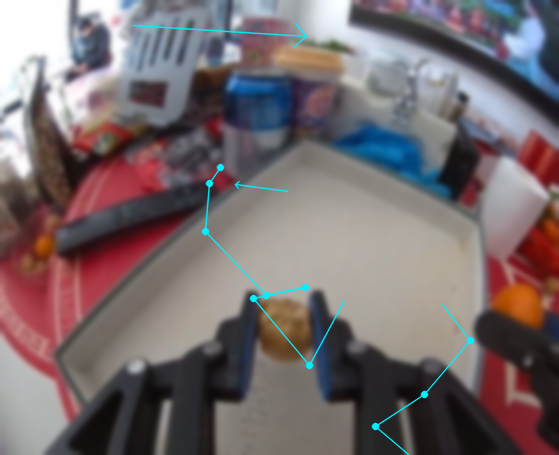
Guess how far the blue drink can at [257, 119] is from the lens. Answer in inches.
I'd estimate 8 in.

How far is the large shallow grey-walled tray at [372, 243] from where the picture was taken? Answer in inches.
About 8 in from the camera.

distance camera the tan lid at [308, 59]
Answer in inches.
8 in.

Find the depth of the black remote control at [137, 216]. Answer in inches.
Looks like 7 in.

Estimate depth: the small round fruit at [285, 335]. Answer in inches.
Around 4 in.

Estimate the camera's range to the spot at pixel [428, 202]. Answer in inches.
Roughly 9 in.

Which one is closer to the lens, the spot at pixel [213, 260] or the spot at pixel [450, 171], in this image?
The spot at pixel [213, 260], it seems.

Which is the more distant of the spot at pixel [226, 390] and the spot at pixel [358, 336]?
The spot at pixel [358, 336] lies farther out.

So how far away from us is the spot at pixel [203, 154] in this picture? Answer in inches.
10 in.

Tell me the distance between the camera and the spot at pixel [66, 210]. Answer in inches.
The camera is 8 in from the spot at pixel [66, 210].

